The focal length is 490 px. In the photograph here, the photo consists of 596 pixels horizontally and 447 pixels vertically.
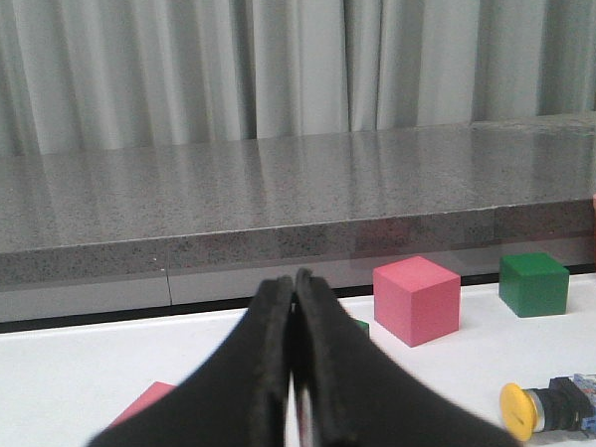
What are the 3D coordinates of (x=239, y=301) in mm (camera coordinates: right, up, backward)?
(-68, -90, -568)

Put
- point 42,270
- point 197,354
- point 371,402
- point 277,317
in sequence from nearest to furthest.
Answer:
point 371,402 → point 277,317 → point 197,354 → point 42,270

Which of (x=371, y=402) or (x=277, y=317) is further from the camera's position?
(x=277, y=317)

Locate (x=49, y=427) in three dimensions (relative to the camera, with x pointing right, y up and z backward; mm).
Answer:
(-202, -165, -406)

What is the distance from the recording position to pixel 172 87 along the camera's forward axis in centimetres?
108.3

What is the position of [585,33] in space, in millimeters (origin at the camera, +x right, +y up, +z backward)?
(670, 445, -1132)

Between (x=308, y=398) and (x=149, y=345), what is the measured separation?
0.459 meters

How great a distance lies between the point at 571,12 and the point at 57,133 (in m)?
1.219

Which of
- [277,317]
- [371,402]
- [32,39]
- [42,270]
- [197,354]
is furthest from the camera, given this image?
[32,39]

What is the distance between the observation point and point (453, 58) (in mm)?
1134

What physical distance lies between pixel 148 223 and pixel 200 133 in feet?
1.992

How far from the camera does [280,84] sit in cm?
112.4

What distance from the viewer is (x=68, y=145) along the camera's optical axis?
3.678 ft

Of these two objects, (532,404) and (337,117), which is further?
(337,117)

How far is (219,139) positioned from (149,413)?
3.727ft

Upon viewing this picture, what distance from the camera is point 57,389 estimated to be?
0.450 m

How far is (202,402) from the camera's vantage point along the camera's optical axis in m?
0.065

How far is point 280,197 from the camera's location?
0.652 meters

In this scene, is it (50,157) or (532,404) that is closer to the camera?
(532,404)

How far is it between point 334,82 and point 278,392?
109.7 cm

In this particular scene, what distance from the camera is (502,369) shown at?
0.439 metres

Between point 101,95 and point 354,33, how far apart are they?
0.583m

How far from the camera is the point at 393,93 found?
3.713ft
